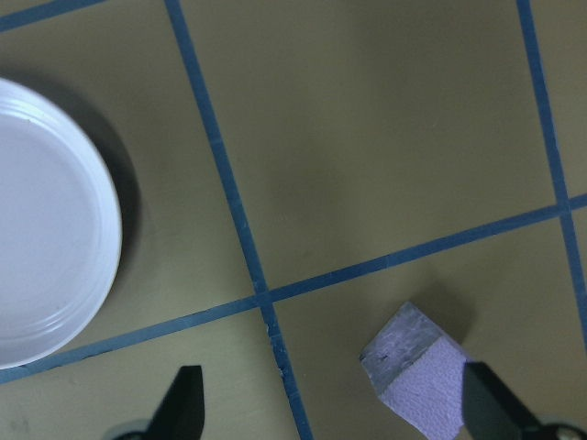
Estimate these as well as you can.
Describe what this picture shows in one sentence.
A pale plate and a small lavender block sit on a tan surface crossed by dark blue lines, with dark gripper fingers showing at the bottom edge.

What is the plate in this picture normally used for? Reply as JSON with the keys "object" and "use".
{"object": "plate", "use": "holding or serving food"}

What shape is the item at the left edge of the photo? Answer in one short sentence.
It is round, though part of it is cut off by the edge of the photo.

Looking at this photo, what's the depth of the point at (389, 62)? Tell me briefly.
30.5 cm, roughly.

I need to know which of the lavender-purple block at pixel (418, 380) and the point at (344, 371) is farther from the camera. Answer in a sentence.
The point at (344, 371) is the more distant one.

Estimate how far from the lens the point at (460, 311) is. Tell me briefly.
About 33.0 cm from the camera.

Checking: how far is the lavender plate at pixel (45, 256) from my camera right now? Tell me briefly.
Approximately 30.8 cm.

